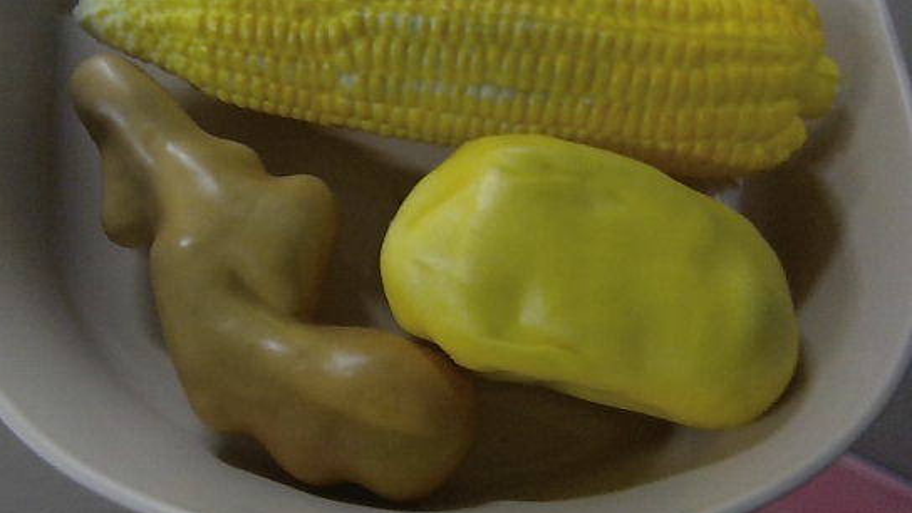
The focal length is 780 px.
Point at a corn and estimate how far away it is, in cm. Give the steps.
Pixel: (686, 69)
Edge pixels: (78, 6), (835, 85)
Apparent span = sqrt((835 - 78)**2 + (85 - 6)**2) = 761 px
True span ~ 17.6 cm
Depth = focal length * true span / apparent span = 780 * 17.6 / 761 = 18.0 cm
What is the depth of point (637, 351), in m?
0.150
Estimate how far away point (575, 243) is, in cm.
15.2
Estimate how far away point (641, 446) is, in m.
0.177
